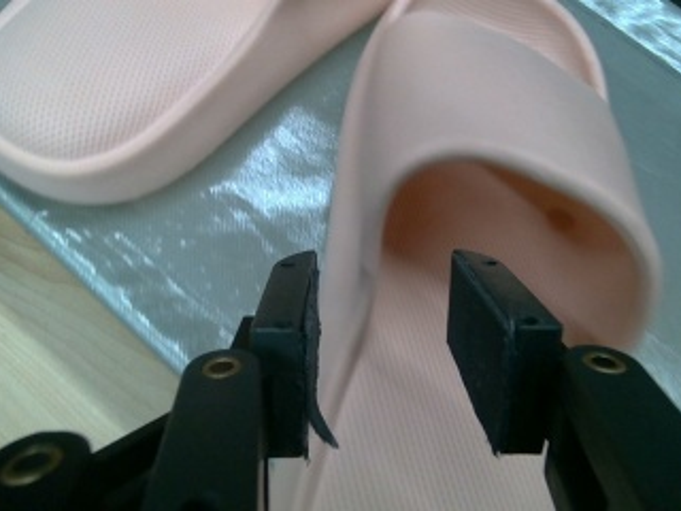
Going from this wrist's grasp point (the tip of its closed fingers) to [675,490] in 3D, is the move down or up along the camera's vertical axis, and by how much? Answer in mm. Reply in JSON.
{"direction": "down", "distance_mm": 17}

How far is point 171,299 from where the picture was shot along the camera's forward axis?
0.168m

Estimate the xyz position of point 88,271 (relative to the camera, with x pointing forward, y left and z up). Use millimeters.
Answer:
(168, 91, -6)

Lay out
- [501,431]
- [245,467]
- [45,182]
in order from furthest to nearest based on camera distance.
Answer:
[45,182], [501,431], [245,467]

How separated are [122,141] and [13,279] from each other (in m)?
0.261

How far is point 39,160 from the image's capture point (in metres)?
0.159

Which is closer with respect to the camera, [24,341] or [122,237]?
[122,237]

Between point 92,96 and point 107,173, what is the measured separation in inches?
1.11

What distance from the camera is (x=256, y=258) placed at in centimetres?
17.7

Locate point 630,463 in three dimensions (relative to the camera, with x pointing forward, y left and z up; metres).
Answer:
(0.049, -0.031, -0.022)

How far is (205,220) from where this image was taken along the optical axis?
18.0 cm

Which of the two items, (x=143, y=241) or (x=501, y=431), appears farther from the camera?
(x=143, y=241)

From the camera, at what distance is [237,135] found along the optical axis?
0.631 ft

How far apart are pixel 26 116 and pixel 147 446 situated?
0.481ft

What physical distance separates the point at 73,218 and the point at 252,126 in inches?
3.04

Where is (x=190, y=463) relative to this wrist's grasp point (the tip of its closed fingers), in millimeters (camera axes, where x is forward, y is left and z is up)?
(-62, 27, -16)

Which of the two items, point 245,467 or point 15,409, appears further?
point 15,409

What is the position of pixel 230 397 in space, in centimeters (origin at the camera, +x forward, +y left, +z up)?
(6.2, 1.5, -1.9)

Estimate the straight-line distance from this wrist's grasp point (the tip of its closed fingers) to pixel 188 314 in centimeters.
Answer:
8.6

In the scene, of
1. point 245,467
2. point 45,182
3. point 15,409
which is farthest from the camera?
point 15,409

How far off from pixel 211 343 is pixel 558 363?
12.4cm

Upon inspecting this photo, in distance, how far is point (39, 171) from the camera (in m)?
0.160

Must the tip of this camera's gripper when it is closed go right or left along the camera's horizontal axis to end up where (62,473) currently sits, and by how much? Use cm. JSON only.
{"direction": "left", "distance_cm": 4.2}

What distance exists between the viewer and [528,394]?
2.85 inches

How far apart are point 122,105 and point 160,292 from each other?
2.69 inches

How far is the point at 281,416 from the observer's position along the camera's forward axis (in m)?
0.075

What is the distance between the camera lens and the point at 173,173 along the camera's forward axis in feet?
0.591
